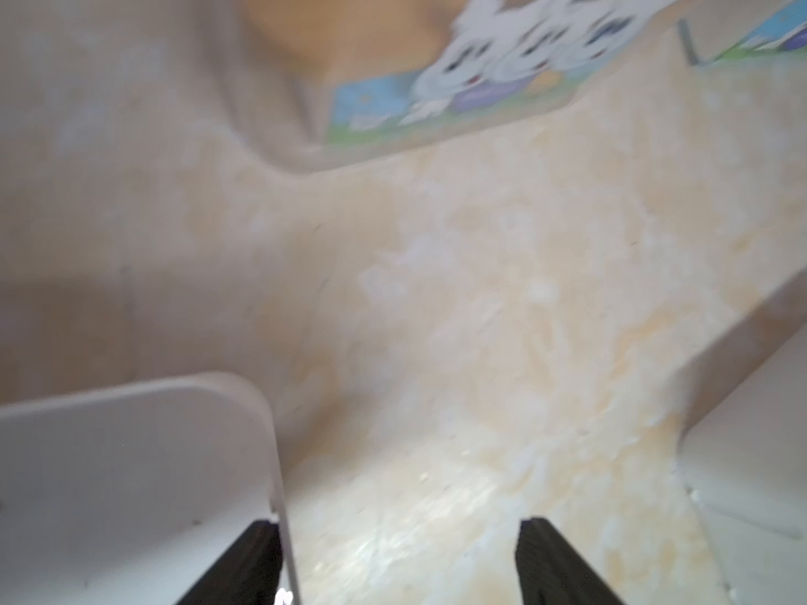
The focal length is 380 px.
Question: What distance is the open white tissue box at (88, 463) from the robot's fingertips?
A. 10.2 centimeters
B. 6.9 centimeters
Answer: A

